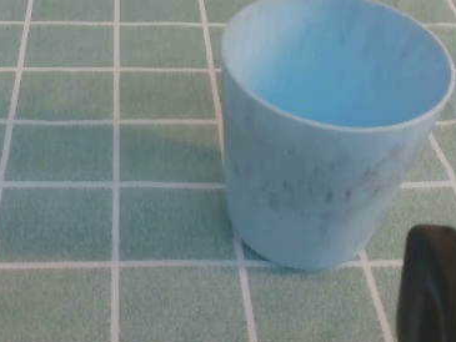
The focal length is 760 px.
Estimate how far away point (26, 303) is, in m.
0.277
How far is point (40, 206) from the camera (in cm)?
31.4
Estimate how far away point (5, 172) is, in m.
0.328
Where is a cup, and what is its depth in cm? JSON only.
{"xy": [327, 142], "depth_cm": 24.1}
